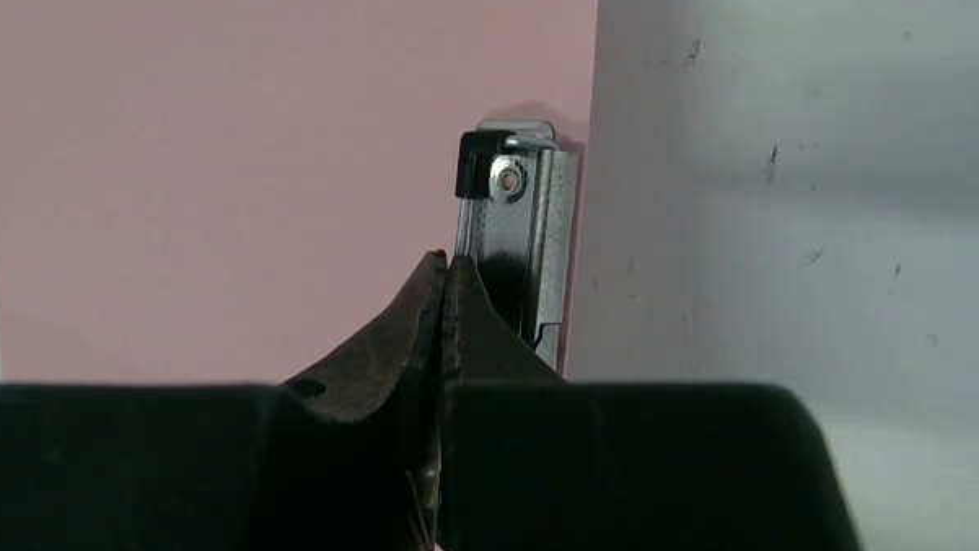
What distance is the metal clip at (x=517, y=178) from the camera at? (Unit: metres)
0.146 m
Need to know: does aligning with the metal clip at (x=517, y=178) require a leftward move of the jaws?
No
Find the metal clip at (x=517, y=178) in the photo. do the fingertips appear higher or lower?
Lower
